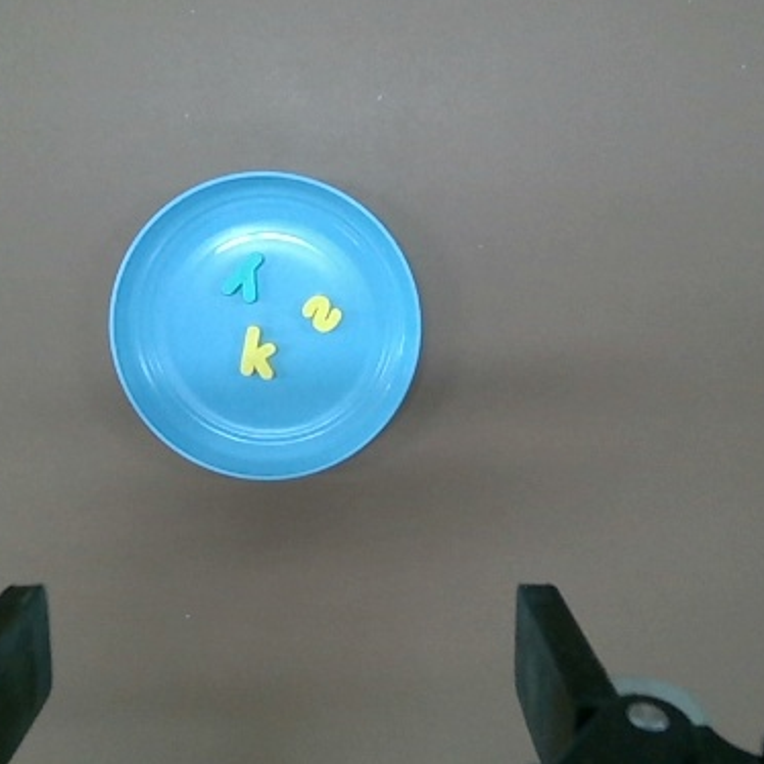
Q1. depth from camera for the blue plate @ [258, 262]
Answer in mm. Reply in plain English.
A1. The blue plate @ [258, 262] appears at a camera distance of 514mm.

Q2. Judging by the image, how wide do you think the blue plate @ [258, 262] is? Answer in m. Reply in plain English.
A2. The physical width of the blue plate @ [258, 262] comes out to 0.20m.

